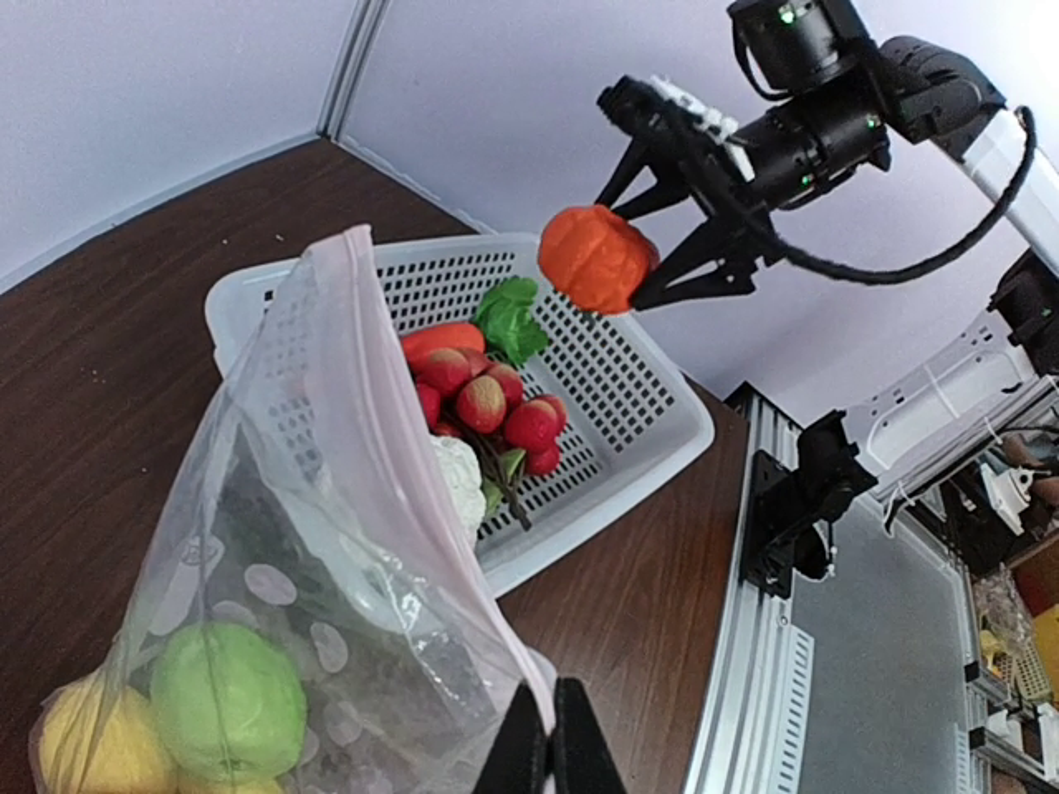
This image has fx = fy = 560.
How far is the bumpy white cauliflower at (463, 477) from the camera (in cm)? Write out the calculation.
True size: about 6.4 cm
Edges: (448, 436), (481, 523)
Size in pixels = sqrt((481 - 448)^2 + (523 - 436)^2) = 93 px
Depth = focal length * true size / size in pixels = 560 * 6.4 / 93 = 38.5 cm
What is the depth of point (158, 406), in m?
0.349
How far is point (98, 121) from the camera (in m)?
0.344
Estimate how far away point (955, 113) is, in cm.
22.8
